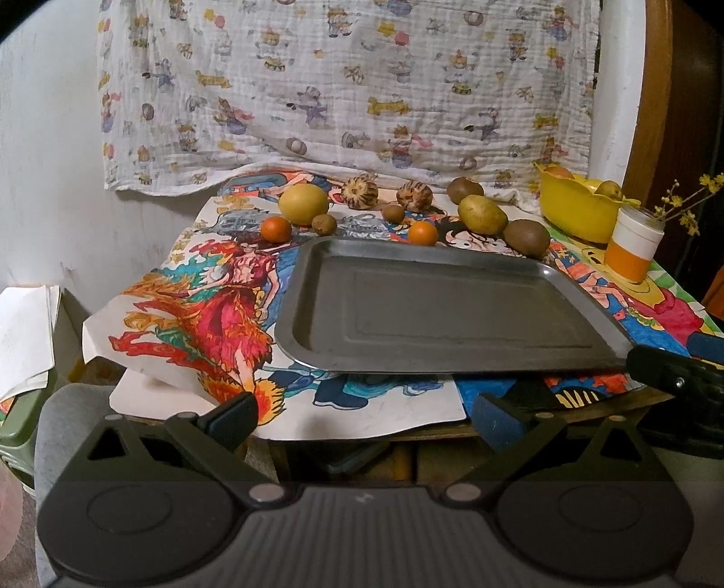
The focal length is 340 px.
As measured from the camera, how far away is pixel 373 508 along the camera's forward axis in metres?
0.05

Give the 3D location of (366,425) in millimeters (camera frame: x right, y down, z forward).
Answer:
(1, 65, 188)

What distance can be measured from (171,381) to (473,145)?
0.59 metres

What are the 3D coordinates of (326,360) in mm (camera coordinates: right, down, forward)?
(-22, 27, 191)

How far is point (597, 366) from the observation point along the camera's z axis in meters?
0.21

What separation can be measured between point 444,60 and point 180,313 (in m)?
0.55

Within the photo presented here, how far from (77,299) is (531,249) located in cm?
109.0

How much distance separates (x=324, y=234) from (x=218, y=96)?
14.09 inches

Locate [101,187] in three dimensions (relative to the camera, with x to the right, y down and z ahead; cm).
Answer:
(-58.4, -28.0, 53.0)

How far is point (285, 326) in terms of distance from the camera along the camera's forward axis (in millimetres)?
215

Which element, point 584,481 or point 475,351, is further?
point 475,351

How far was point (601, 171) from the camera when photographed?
565mm

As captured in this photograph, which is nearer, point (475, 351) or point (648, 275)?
point (475, 351)

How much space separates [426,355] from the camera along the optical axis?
23.2 centimetres

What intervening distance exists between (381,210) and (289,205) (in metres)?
0.15

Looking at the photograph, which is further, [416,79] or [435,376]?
[416,79]

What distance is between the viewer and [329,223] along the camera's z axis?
15.14 inches

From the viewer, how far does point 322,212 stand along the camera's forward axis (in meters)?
0.41

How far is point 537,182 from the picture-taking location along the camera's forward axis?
0.58 meters

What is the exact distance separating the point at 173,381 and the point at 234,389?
47mm

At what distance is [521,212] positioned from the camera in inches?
22.58

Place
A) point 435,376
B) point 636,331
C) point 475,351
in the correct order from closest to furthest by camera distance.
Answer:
1. point 435,376
2. point 475,351
3. point 636,331

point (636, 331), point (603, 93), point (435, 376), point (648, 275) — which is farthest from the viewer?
point (603, 93)
